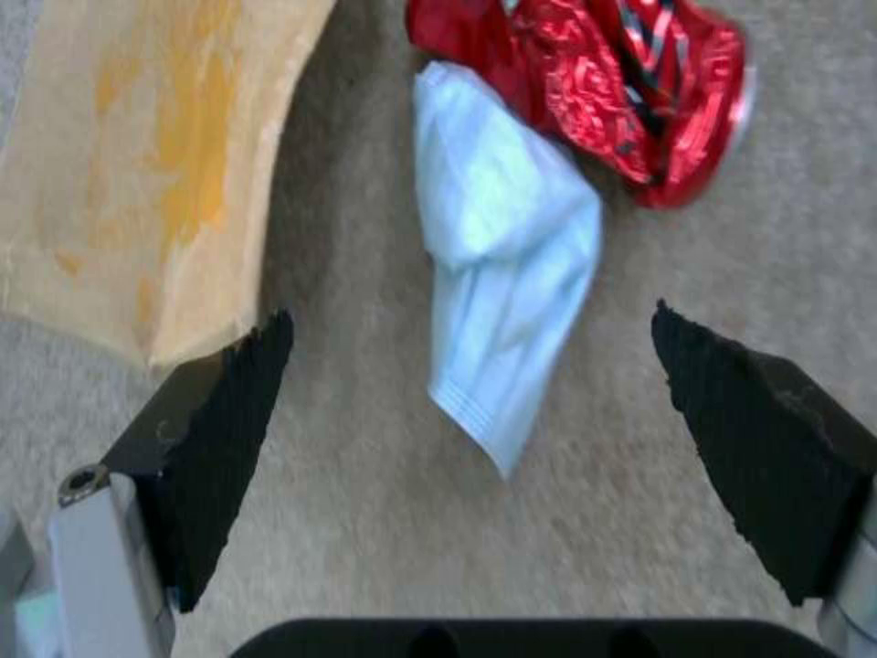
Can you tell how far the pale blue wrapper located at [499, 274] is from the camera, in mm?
157 millimetres, roughly.
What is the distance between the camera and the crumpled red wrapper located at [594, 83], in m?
I'd estimate 0.161 metres.
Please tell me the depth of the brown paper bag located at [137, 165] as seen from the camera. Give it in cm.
Its depth is about 14.0 centimetres.
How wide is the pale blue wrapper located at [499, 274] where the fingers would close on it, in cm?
About 6.4 centimetres.
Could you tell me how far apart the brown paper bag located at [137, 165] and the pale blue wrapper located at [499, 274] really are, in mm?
I get 120 millimetres.
